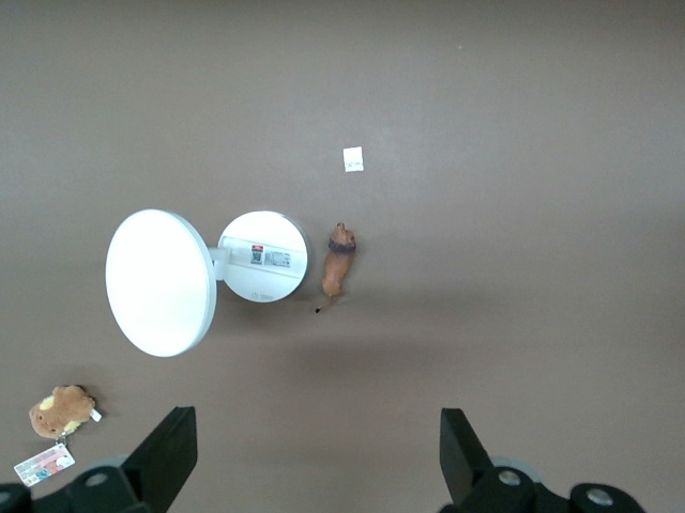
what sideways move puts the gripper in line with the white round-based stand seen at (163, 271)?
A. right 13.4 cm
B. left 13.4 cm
B.
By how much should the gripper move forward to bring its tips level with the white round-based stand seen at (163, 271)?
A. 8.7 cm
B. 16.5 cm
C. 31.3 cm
B.
